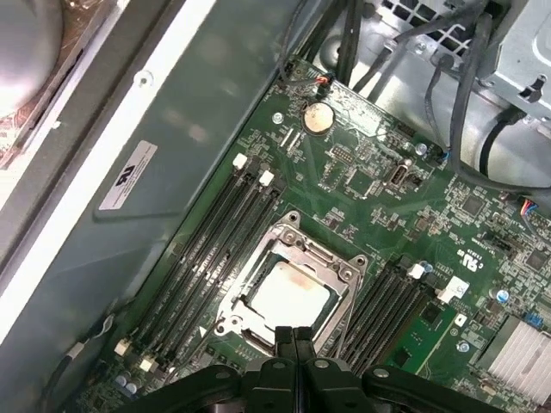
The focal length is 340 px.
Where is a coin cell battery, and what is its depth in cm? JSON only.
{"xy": [318, 118], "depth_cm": 23.0}
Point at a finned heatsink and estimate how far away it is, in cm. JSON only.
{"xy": [517, 348], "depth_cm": 22.7}
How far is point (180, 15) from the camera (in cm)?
8.8
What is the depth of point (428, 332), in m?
0.212
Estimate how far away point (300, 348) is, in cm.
13.1
